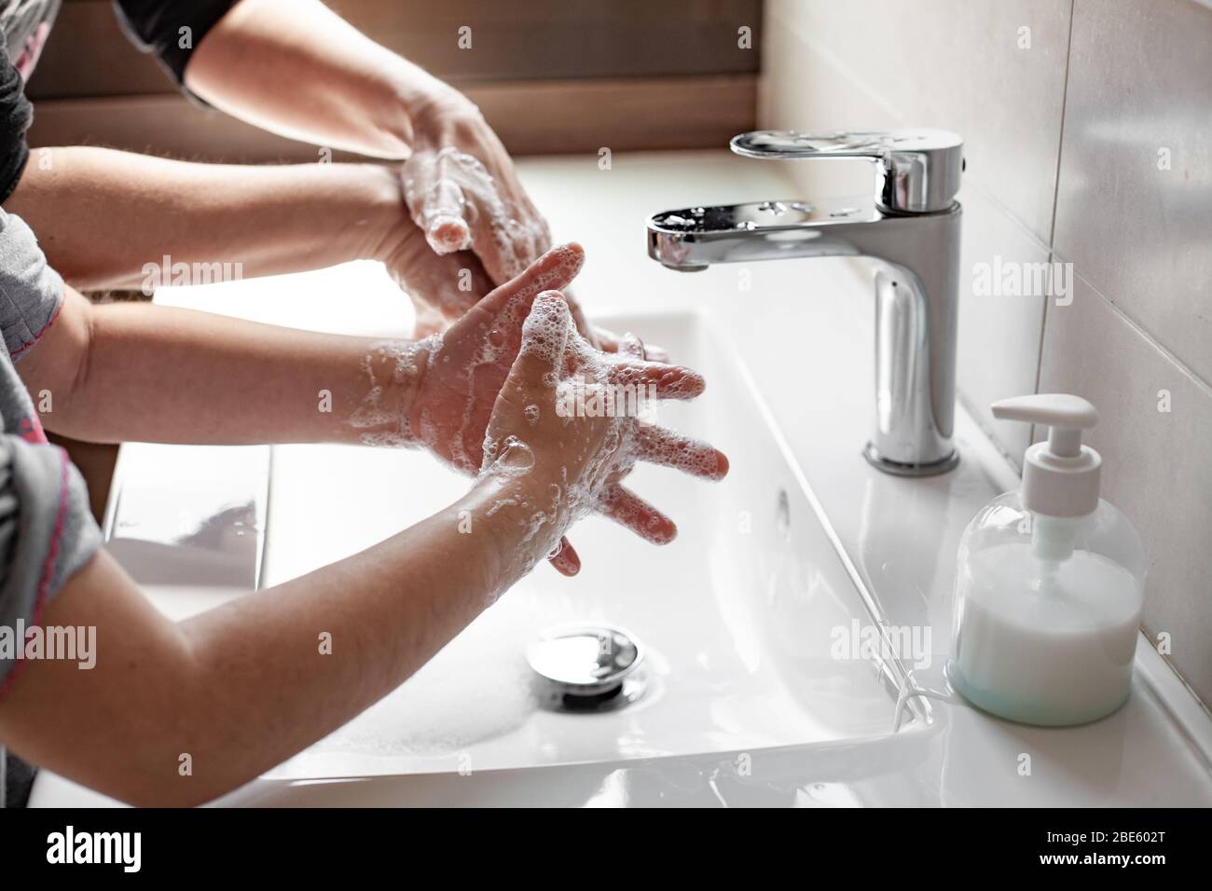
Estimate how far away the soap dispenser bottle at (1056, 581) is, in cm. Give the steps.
Edges: (1069, 393), (1035, 725)
True size ~ 15.8 cm
Size in the image = sqrt((1069 - 1035)**2 + (725 - 393)**2) = 334 px
Focal length ~ 1270 px
Distance = focal length * true size / size in the image = 1270 * 15.8 / 334 = 60.1 cm
